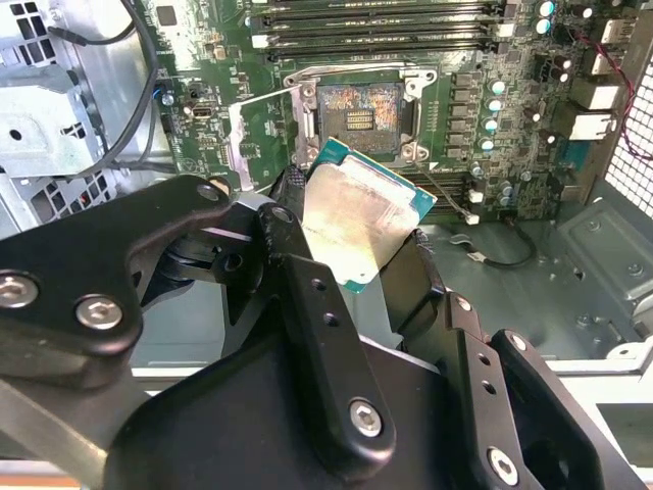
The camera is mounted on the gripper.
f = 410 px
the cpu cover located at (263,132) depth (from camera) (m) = 0.30
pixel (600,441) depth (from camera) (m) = 0.08
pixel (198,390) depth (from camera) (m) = 0.06
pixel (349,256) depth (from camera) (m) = 0.15
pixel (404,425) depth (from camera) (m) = 0.07
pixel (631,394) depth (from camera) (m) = 0.22
